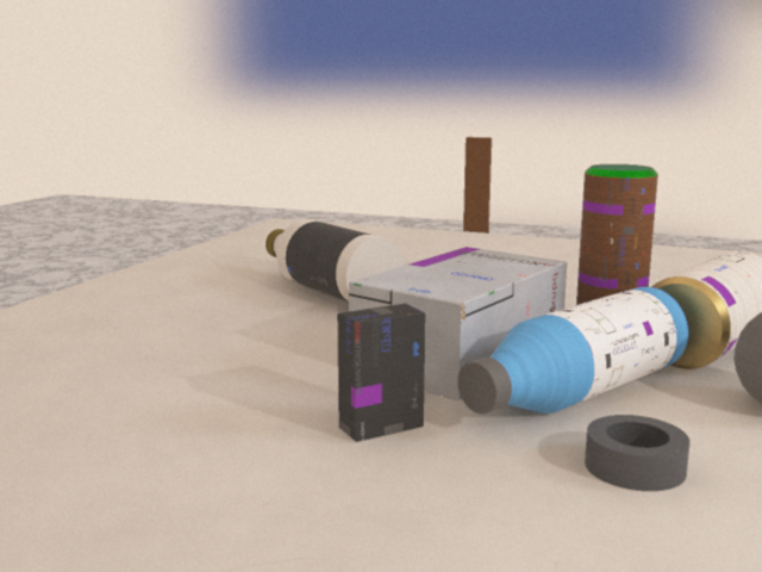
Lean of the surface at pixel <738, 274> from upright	59°
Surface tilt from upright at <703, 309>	0°
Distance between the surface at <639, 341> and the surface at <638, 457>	13 centimetres
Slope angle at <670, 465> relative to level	90°
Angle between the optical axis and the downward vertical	75°
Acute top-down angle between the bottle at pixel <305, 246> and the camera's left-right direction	52°
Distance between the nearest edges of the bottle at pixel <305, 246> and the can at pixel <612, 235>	16 centimetres
